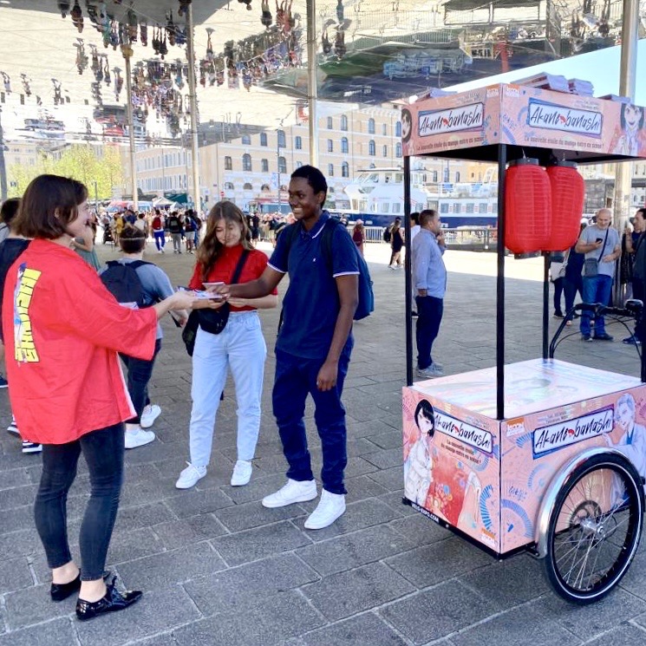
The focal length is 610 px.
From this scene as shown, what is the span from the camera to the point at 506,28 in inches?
446

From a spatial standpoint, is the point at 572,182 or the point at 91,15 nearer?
the point at 572,182

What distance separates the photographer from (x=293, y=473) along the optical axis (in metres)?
3.37

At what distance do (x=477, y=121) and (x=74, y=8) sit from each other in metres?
13.2

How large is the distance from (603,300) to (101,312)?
737 cm

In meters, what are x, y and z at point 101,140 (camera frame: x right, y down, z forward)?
(-12.11, -9.98, 33.12)

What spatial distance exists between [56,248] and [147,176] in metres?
77.1

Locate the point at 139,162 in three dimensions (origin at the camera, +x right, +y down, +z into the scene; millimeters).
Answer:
(-22741, -19844, 75125)

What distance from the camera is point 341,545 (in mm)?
2947

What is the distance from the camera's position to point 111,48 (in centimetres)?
1638

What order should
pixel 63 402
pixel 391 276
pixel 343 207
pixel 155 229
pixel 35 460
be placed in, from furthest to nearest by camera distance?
pixel 343 207 → pixel 155 229 → pixel 391 276 → pixel 35 460 → pixel 63 402

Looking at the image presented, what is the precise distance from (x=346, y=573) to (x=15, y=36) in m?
18.7

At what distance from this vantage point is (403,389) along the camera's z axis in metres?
2.86

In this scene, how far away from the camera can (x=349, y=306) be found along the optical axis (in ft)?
9.27

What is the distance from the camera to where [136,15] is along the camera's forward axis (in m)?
14.8

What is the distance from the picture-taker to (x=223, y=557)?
2.85 metres

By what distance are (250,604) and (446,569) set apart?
0.89 metres

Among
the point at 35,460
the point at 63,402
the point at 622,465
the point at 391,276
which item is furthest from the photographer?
the point at 391,276

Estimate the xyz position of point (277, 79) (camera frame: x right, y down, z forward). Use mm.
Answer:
(-1071, -5790, 14430)

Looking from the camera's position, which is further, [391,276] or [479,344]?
[391,276]

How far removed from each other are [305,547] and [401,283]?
443 inches

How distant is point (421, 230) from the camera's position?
6242 mm

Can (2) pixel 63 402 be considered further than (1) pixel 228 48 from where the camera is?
No
